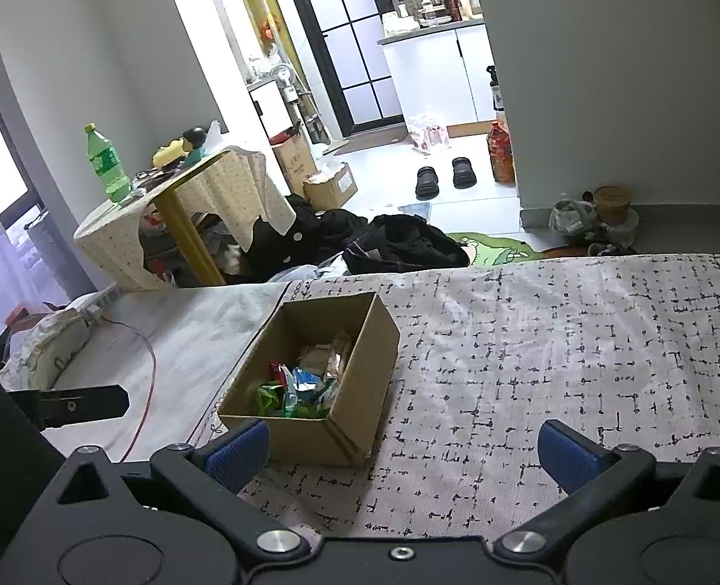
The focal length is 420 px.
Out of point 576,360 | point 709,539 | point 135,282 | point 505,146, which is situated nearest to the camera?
point 709,539

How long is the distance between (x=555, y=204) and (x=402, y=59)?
1.638m

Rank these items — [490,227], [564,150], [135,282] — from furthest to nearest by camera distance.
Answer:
[490,227]
[564,150]
[135,282]

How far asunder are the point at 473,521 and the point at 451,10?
9.138ft

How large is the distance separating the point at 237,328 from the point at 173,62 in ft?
4.941

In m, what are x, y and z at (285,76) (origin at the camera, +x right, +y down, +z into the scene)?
(-0.605, -1.667, 2.905)

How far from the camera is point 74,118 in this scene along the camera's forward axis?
1.455 m

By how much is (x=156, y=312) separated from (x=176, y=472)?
3.302 feet

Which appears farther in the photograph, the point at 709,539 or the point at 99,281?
the point at 99,281

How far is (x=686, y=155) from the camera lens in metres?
1.085

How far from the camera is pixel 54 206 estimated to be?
1509 mm

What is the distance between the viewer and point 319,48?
2.930m

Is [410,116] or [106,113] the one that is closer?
[106,113]

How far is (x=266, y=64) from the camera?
112.97 inches

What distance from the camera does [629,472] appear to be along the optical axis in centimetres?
6.7

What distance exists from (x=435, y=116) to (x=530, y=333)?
2.326 metres

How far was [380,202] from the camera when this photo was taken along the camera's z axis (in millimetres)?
2111

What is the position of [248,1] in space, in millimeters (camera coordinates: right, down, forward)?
(-958, -2346, 2688)

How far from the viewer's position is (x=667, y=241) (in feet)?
3.802

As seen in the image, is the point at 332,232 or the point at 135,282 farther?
the point at 332,232

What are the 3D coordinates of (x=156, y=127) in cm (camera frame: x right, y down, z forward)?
(-103.4, -83.6, 181.1)

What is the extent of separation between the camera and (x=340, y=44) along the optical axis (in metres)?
2.881

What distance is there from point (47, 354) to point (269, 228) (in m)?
0.975
